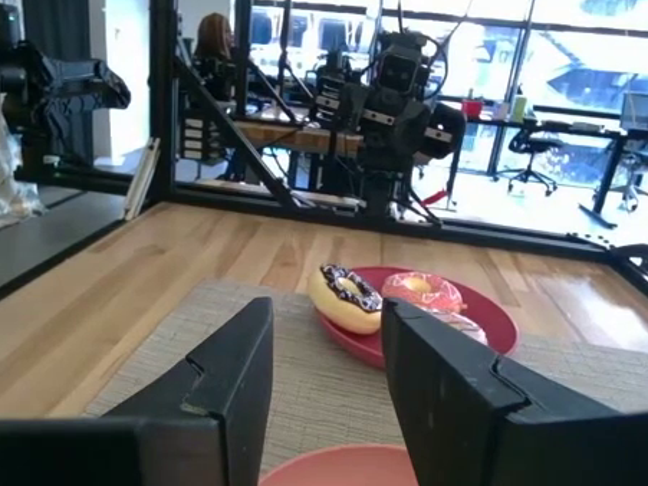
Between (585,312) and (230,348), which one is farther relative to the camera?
(585,312)

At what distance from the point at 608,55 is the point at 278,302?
4.09 metres

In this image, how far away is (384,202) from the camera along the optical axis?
757 mm

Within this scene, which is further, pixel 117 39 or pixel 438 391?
pixel 117 39

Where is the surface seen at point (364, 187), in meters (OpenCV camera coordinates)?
(0.063, -0.088, 0.756)

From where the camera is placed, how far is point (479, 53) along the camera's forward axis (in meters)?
3.74

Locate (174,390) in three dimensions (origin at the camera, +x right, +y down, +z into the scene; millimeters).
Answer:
(-21, 20, 63)

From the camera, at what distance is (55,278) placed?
19.19 inches

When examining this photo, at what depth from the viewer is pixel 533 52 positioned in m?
3.69

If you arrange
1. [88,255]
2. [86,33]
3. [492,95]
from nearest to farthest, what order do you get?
[88,255]
[86,33]
[492,95]

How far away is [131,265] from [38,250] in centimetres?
12.4

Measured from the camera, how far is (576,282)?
2.146 ft

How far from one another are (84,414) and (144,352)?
80 mm

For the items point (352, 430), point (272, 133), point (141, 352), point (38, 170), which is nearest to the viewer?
point (352, 430)

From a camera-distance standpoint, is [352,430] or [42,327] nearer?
[352,430]

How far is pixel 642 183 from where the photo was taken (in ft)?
12.50

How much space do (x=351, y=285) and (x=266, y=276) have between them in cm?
12.9

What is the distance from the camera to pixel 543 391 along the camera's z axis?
0.07 metres

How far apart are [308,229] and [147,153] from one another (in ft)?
0.94

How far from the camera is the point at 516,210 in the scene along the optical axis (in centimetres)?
329.1

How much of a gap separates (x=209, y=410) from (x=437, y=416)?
0.04 metres

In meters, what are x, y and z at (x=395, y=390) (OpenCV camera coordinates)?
(0.014, 0.030, 0.096)

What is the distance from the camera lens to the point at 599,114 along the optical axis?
147.18 inches
